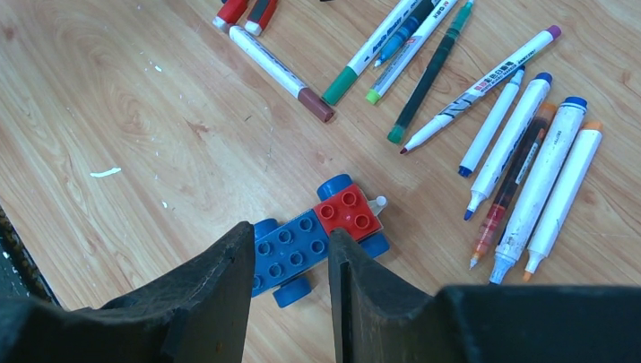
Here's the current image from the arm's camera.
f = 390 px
<question>Could you estimate how far the spot at pixel (520, 323) is from the camera (millimetres)?</question>
<answer>33mm</answer>
<question>Could you estimate how far the spot at pixel (279, 111) is from the camera (millimetres)?</question>
<answer>313mm</answer>
<question>Could you estimate how far the spot at pixel (603, 75) is from the camera (millimetres)?</question>
<answer>264mm</answer>
<question>Could you estimate how far the spot at pixel (242, 148) is from the camera (millimetres)?</question>
<answer>316mm</answer>
